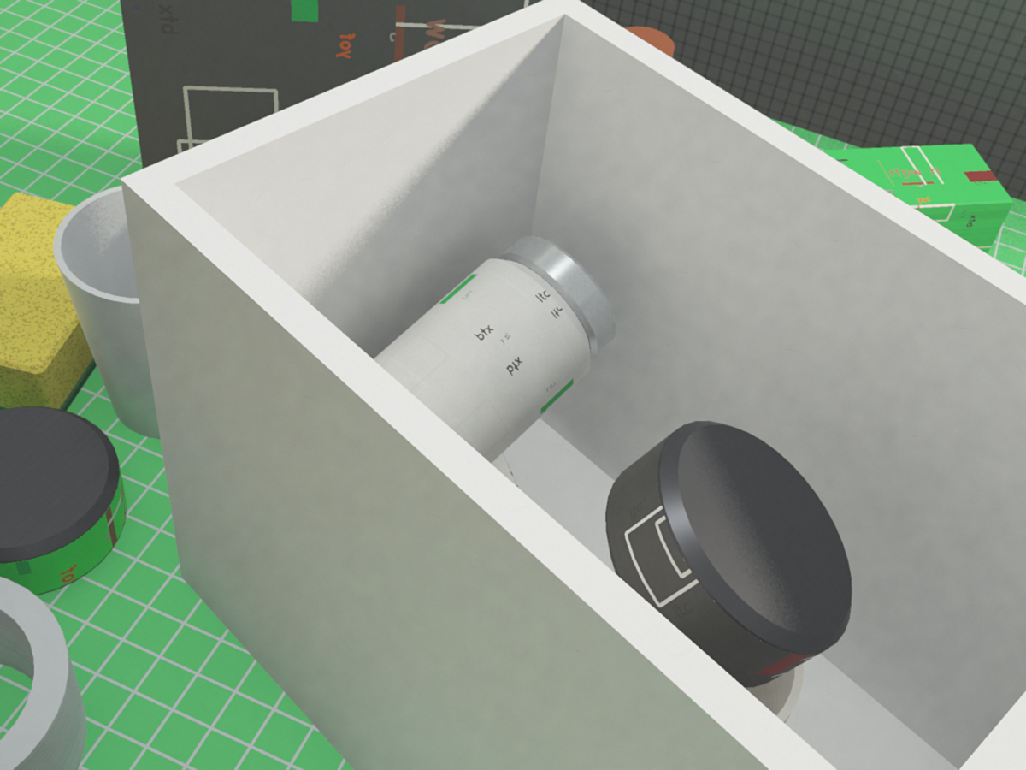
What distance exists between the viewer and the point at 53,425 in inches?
21.87

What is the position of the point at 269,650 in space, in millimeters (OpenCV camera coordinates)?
(-98, 107, 506)

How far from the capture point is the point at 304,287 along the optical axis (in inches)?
18.52

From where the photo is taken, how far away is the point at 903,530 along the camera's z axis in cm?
48.2

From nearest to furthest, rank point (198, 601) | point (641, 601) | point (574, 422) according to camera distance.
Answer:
1. point (641, 601)
2. point (198, 601)
3. point (574, 422)

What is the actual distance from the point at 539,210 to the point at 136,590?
0.242 m

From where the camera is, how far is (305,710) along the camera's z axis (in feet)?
1.669

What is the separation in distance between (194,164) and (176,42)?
0.229 m

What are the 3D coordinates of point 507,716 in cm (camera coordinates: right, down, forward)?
(-0.2, 9.7, 36.7)

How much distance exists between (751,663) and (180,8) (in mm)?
401

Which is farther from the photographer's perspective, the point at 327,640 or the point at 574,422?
the point at 574,422

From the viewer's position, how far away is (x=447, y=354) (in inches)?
18.63

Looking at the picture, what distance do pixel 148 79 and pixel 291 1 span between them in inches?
3.30

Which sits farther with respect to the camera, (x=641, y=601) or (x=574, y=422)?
(x=574, y=422)

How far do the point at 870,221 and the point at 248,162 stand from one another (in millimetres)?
209

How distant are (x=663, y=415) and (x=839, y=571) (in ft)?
0.508

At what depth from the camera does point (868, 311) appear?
1.456 ft

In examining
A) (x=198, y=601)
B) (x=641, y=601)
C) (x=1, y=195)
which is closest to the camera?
(x=641, y=601)

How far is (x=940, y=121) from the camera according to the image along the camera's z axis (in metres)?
0.895

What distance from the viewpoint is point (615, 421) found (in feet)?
1.924

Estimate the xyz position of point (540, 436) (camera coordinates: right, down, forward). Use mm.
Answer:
(14, 26, 624)

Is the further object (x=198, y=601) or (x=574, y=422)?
(x=574, y=422)

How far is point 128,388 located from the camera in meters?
0.571
